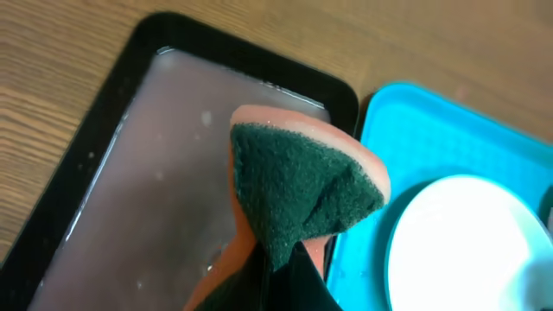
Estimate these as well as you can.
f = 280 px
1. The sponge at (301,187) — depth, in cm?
8.6 centimetres.
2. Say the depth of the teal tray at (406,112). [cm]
29.2 centimetres.
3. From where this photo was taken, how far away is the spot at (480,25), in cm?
35.9 centimetres.
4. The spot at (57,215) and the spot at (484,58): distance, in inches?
18.3 inches.
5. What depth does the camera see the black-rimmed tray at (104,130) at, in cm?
20.7 centimetres.
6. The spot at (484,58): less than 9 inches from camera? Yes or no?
No.
